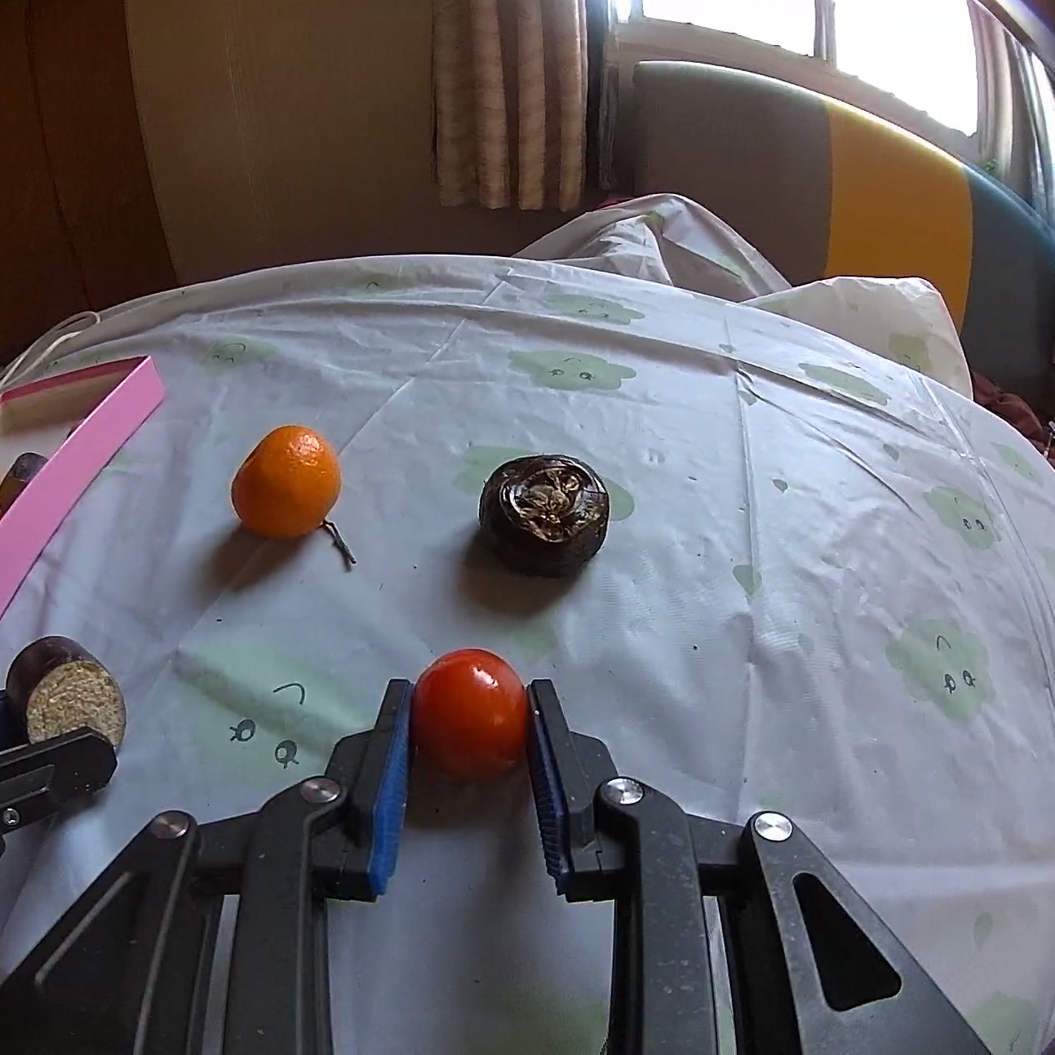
A grasp on the small red tomato requires a jaw opening of about 2.6 cm.
Edge to edge, the dark round fruit seen at [546, 507] spans 4.0 cm.
The camera depth at the small red tomato is 10.3 cm.
From where the picture was taken, the tangerine seen at [288, 482] is about 15.4 cm away.
